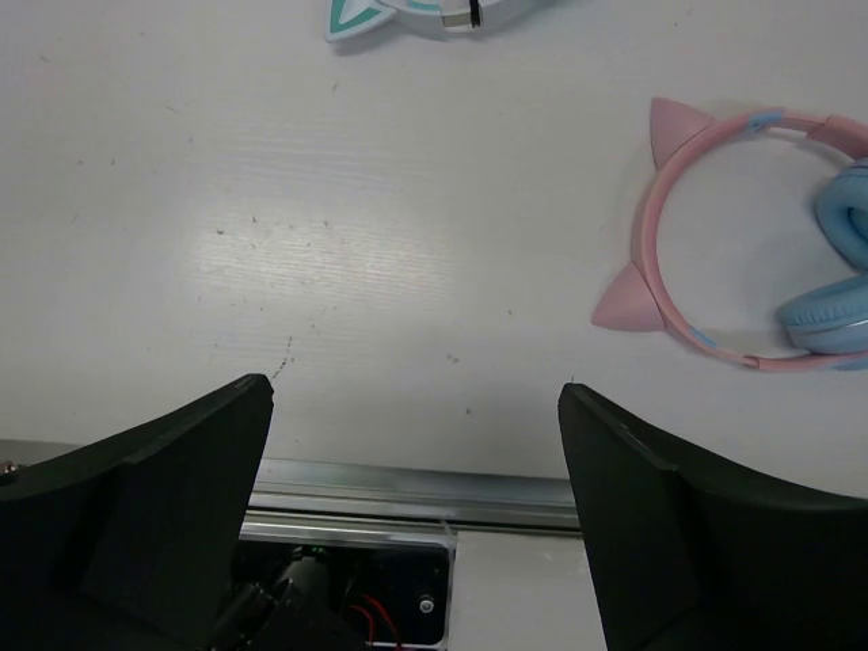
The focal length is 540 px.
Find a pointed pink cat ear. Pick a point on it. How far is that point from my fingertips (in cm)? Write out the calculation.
Where the fingertips would meet: at (412, 390), depth ≈ 14.9 cm
Pointed pink cat ear: at (676, 121), depth ≈ 38.5 cm
Ahead = object depth − fingertip depth = 38.5 − 14.9 = 23.6 cm
Right of the fingertips ≈ 18.2 cm
Down from the fingertips ≈ -16.9 cm
Straight-line distance = √(ahead² + right² + down²) = √(23.6² + 18.2² + (-16.9)²) = 34.3 cm
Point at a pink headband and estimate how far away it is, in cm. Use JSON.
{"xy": [638, 304], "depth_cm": 38.9}
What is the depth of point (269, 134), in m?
0.377
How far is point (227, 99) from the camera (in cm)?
37.5
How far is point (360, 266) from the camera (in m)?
0.382
